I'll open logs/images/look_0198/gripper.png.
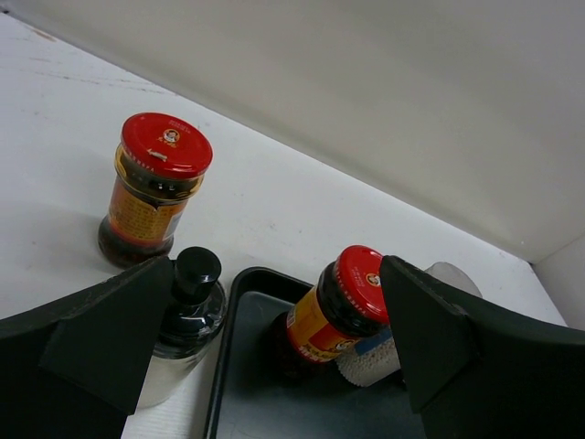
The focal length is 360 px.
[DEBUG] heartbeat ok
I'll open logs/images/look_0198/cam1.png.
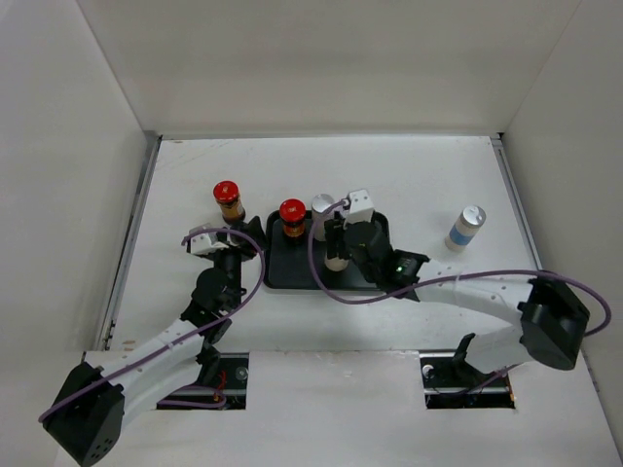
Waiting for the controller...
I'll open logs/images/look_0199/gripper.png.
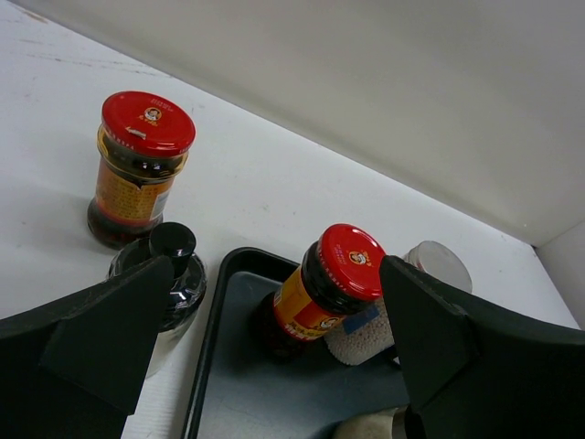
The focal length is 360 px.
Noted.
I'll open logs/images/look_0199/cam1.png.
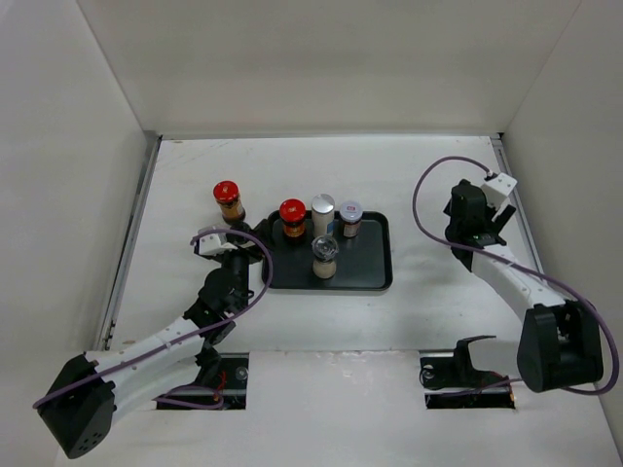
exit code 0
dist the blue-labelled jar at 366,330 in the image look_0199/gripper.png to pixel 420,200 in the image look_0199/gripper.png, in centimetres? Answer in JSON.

{"answer_cm": 43.2}

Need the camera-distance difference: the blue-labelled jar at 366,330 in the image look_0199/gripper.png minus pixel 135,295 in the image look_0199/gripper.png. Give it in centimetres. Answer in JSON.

{"answer_cm": 21.3}

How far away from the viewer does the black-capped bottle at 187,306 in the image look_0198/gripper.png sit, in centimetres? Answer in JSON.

{"answer_cm": 19.9}

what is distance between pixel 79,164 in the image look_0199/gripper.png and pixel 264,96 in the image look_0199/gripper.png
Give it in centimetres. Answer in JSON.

{"answer_cm": 33.8}

